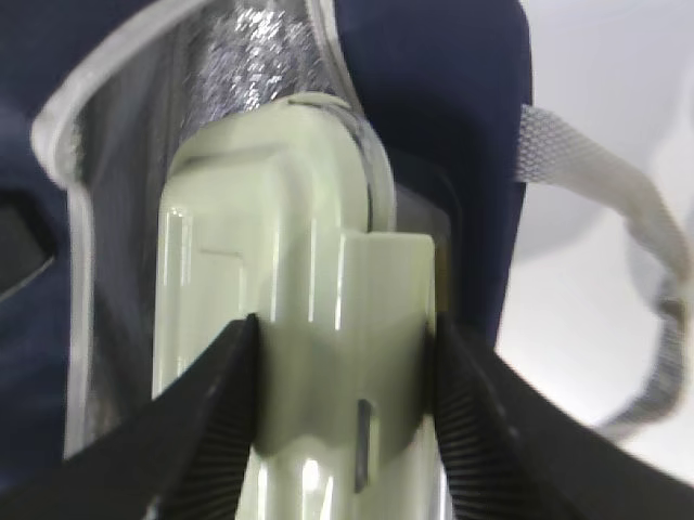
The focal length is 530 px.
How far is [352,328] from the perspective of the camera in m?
0.099

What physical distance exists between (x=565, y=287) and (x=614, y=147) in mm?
77

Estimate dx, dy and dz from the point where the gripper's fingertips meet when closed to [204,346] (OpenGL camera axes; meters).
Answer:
(-0.036, -0.002, -0.016)

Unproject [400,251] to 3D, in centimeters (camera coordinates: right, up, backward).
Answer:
(1.0, -0.2, -10.1)

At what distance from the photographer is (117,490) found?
61 millimetres

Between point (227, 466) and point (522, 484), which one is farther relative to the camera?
point (227, 466)

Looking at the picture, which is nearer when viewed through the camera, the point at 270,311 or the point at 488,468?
the point at 488,468

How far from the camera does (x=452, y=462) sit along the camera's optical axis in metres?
0.102

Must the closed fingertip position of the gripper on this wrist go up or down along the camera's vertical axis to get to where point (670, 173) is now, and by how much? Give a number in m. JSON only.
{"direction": "up", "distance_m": 0.057}

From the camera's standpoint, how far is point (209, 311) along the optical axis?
13.5cm

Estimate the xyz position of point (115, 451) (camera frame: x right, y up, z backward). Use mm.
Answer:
(-31, -28, -70)

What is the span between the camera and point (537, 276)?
30.1 centimetres

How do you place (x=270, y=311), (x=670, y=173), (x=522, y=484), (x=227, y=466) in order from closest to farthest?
1. (x=522, y=484)
2. (x=227, y=466)
3. (x=270, y=311)
4. (x=670, y=173)

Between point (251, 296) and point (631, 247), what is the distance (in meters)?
0.218

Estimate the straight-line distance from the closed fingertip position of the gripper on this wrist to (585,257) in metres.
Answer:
0.204

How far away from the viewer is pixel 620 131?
10.58 inches

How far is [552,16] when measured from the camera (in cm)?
29.4

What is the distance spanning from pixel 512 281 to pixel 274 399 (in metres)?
0.233

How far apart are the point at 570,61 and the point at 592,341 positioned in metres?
0.149

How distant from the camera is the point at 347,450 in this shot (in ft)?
0.325

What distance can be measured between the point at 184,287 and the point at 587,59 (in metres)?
0.242

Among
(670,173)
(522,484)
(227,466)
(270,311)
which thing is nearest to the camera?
(522,484)

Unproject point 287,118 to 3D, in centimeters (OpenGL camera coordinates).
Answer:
(-1.3, 2.6, -11.6)

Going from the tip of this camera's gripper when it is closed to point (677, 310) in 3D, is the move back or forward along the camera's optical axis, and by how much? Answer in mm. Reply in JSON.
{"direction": "forward", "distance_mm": 129}

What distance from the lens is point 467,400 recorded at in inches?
3.60

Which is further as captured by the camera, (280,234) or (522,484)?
(280,234)

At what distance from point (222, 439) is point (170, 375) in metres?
0.069
